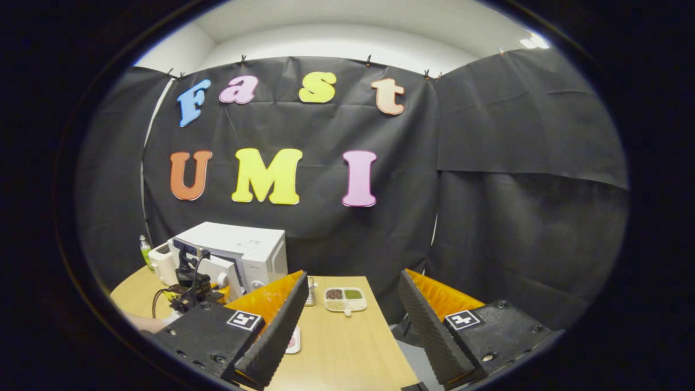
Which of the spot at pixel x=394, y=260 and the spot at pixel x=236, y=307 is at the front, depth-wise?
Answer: the spot at pixel x=236, y=307
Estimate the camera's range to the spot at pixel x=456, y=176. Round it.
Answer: 77 cm
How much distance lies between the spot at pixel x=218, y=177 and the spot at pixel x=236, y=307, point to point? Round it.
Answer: 90 cm
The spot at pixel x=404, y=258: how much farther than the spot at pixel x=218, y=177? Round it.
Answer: 18 cm
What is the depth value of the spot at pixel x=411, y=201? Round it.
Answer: 90 cm
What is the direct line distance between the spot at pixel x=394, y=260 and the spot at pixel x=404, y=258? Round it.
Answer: 6 cm
